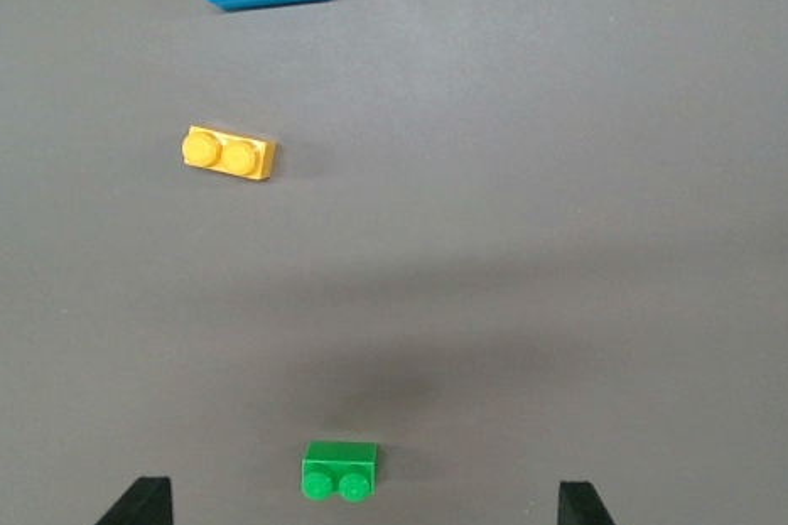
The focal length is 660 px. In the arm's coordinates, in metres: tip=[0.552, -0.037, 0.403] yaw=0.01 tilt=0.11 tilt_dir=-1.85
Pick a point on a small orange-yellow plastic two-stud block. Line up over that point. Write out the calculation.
Small orange-yellow plastic two-stud block: at (242, 156)
Spot straight below the gripper: (413, 226)
Gap right in the picture ~ -0.131 m
Gap up in the picture ~ 0.064 m
Picture right, in the arm's axes = (cos(yaw), sin(yaw)) = (cos(0.01), sin(0.01)) = (1.000, 0.010)
Picture up, in the arm's axes = (-sin(yaw), cos(yaw)) = (-0.010, 1.000)
Move = gap right * picture right + gap up * picture up = -0.131 * (1.000, 0.010) + 0.064 * (-0.010, 1.000) = (-0.132, 0.063) m
New position = tip + move = (0.552, -0.037) + (-0.132, 0.063) = (0.420, 0.026) m
Length of the move = sqrt((-0.132)**2 + 0.063**2) = 0.146 m
Already lined up (within 0.02 m)? 0.146 >= 0.02, so no
